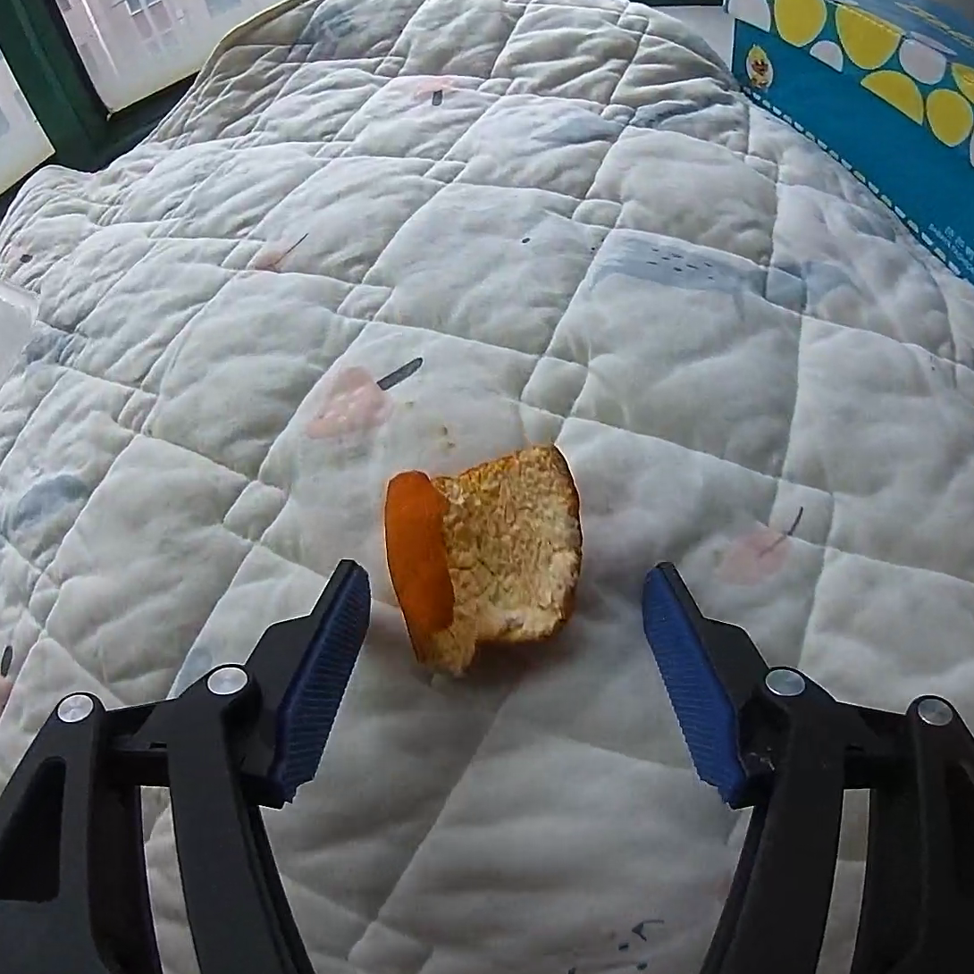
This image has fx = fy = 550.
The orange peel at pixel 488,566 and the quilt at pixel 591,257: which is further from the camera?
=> The quilt
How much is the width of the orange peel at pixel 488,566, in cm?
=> 4.0 centimetres
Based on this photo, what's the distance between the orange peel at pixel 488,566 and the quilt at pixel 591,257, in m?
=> 0.114 metres
